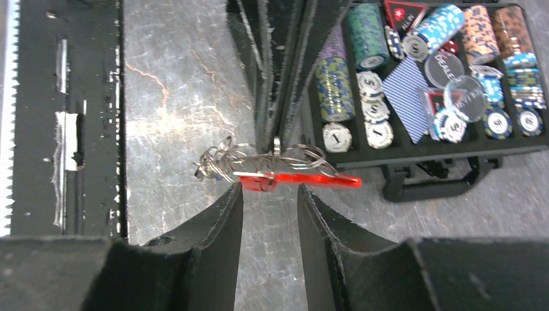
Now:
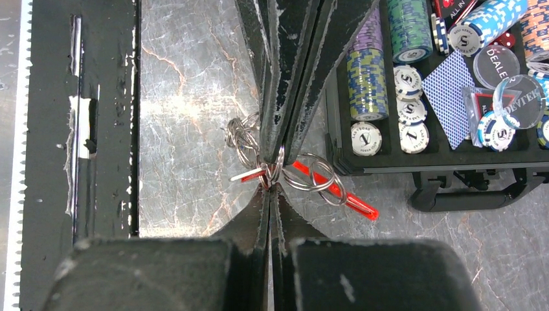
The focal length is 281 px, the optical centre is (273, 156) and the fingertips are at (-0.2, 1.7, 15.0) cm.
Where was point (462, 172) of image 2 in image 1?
[424, 163]
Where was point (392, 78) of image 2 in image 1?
[355, 82]
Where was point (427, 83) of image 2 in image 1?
[386, 85]
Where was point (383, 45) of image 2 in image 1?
[346, 54]
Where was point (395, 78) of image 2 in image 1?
[359, 82]
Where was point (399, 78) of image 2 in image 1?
[363, 82]
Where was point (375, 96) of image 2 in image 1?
[342, 98]
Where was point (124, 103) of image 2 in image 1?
[110, 116]
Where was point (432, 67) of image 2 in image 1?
[390, 71]
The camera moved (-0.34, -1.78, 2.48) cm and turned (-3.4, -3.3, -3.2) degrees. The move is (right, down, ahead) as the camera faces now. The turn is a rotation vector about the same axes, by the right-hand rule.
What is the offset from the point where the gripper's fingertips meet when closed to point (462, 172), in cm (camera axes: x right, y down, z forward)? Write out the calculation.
In image 1: (424, 163)
Lens distortion: small
Without the rotation = (424, 163) rotated by (3.4, 3.3, 3.2) degrees = (445, 155)
Disparity in x = 445 - 462 = -17 px
Pixels from centre = 445 - 273 = 172 px
Depth = (focal length * move right - pixels from centre * move ahead) / disparity = (281 * (-0.34) - 172 * 2.48) / (-17) = (-95.54 - 426.56) / (-17) = -522.1 / (-17) = 30.7 cm
Right of the camera ≈ 20.9 cm
Down from the camera ≈ 1.7 cm
Offset = (right, down, depth) - fingertips = (20.9, 1.7, 30.7) - (-0.2, 1.7, 15.0) = (21.1, 0.0, 15.7) cm
Between the fingers? no
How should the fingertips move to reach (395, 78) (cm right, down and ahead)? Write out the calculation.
In image 1: (359, 82)
Lens distortion: small
Without the rotation = (359, 82) rotated by (3.4, 3.3, 3.2) degrees = (383, 68)
Disparity in x = 383 - 395 = -12 px
Pixels from centre = 383 - 273 = 110 px
Depth = (focal length * move right - pixels from centre * move ahead) / disparity = (281 * (-0.34) - 110 * 2.48) / (-12) = (-95.54 - 272.8) / (-12) = -368.34 / (-12) = 30.7 cm
Right of the camera ≈ 13.5 cm
Down from the camera ≈ -8.6 cm
Offset = (right, down, depth) - fingertips = (13.5, -8.6, 30.7) - (-0.2, 1.7, 15.0) = (13.7, -10.3, 15.7) cm
Between the fingers? no
